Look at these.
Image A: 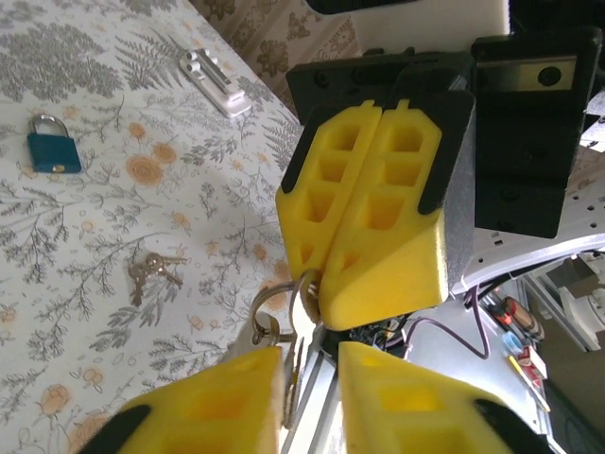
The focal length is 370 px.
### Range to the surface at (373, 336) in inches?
20.2 inches

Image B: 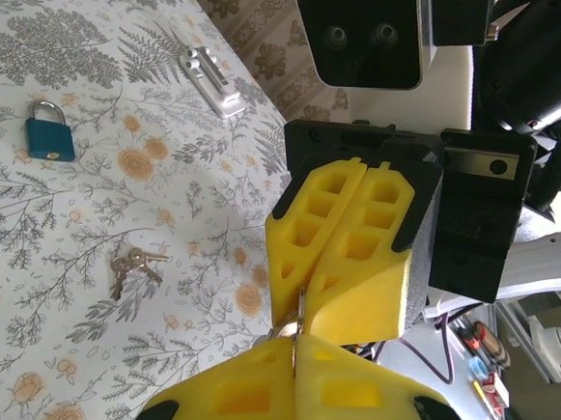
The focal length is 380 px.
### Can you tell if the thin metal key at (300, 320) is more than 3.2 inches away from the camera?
yes

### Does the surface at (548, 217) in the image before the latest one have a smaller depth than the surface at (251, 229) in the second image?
yes

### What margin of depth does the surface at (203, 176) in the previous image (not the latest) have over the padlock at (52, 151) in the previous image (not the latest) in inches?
5.1 inches

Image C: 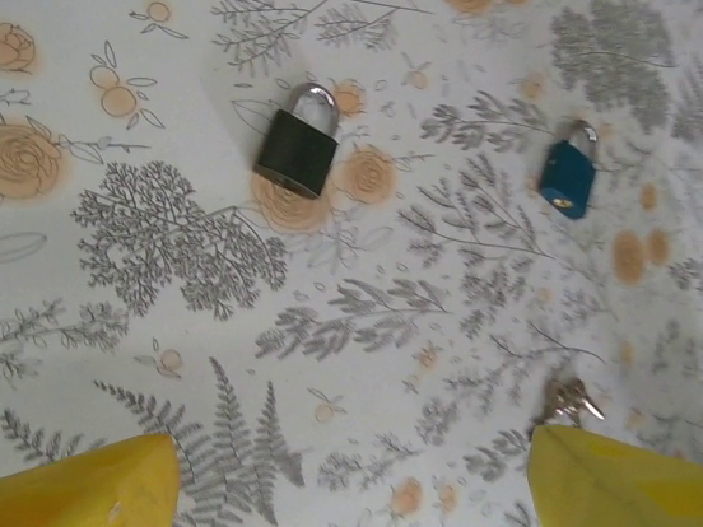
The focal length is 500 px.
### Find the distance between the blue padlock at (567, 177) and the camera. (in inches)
12.1 inches

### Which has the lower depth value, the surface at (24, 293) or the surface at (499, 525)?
the surface at (24, 293)

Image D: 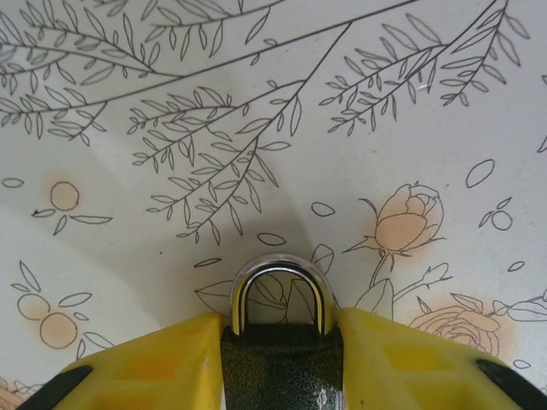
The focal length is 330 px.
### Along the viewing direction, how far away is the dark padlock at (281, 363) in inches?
3.4 inches

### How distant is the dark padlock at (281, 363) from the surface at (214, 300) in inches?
1.0 inches

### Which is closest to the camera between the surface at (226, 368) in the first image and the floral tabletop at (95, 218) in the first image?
the surface at (226, 368) in the first image

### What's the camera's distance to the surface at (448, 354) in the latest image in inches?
2.6 inches

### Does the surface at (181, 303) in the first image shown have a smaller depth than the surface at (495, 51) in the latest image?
no

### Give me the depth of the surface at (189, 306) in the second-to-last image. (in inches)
7.8 inches

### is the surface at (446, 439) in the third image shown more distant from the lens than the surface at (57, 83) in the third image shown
yes

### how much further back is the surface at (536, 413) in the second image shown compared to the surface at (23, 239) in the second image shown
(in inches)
84.6 inches

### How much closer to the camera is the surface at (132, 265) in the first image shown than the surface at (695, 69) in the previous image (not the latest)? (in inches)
3.1 inches

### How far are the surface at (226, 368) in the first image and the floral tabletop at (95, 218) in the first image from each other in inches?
12.8 inches

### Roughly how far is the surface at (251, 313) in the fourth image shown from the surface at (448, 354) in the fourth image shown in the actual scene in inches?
2.0 inches

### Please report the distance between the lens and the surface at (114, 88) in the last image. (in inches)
3.3 inches

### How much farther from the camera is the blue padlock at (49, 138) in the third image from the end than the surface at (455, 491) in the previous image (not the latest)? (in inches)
3.5 inches

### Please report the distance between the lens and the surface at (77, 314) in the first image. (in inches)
11.7 inches

